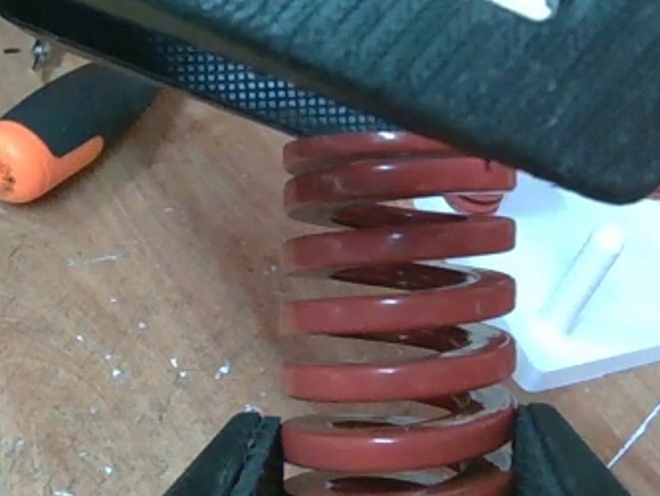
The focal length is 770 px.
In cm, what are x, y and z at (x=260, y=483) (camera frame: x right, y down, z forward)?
(-0.7, 2.4, 8.3)

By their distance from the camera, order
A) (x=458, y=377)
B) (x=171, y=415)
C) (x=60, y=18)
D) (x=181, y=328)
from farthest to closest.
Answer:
(x=181, y=328) → (x=171, y=415) → (x=60, y=18) → (x=458, y=377)

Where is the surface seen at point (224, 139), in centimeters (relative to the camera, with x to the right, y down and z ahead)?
(-5.2, -5.5, 38.9)

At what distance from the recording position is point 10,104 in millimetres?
372

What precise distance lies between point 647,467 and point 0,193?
28.3 cm

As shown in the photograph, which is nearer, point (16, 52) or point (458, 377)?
point (458, 377)

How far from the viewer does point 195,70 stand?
0.12 m

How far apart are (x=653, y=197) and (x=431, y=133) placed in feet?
1.31

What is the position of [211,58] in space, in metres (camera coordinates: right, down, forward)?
(-0.018, -0.028, 0.115)

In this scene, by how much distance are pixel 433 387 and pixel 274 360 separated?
22.6cm

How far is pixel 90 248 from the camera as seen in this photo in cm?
32.4

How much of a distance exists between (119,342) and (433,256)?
230 mm

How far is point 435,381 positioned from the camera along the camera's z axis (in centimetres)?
8.5

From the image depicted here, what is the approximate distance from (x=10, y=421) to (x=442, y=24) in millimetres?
253

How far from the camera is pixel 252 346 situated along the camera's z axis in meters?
0.31

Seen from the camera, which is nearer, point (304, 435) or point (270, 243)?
point (304, 435)

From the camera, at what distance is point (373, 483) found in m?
0.09

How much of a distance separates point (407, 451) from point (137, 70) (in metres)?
0.07

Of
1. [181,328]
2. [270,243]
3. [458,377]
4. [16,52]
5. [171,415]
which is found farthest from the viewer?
[16,52]

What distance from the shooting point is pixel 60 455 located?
26.3 centimetres

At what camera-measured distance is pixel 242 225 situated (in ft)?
1.16

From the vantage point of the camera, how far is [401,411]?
0.09 meters
